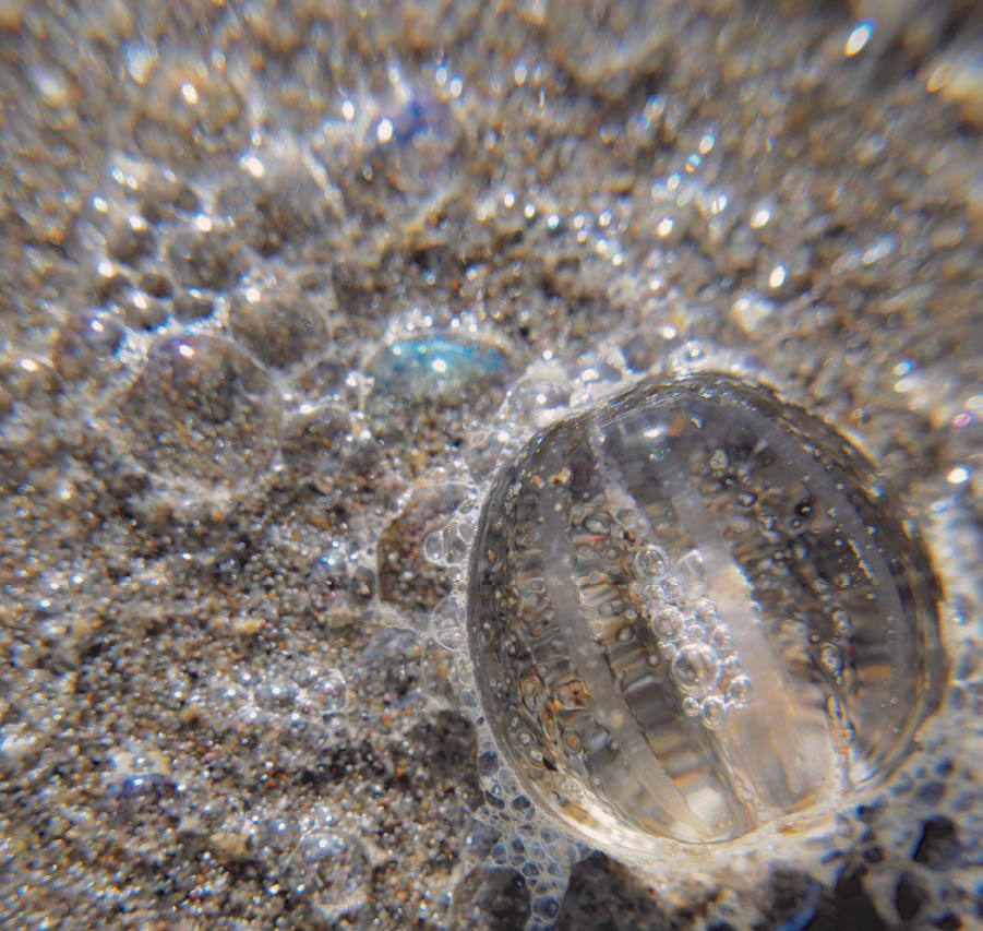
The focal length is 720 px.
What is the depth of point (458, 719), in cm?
2.6
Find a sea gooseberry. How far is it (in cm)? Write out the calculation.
Location: (696, 616)
Endpoints: (474, 544), (938, 694)
Span in the image = √((938 − 474)² + (694 − 544)²) = 488 px
Real span ≈ 1.5 cm
Depth = focal length × real span ÷ span in the image = 720 × 1.5 ÷ 488 = 2.2 cm
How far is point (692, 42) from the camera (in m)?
0.023
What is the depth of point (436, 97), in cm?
2.5
